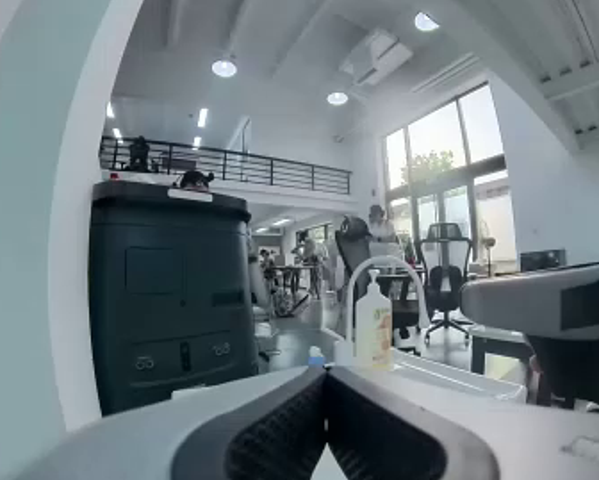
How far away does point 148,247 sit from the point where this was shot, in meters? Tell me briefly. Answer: That's 0.7 meters.
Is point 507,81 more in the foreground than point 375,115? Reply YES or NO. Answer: YES
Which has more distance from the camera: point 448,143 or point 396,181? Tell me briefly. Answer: point 396,181
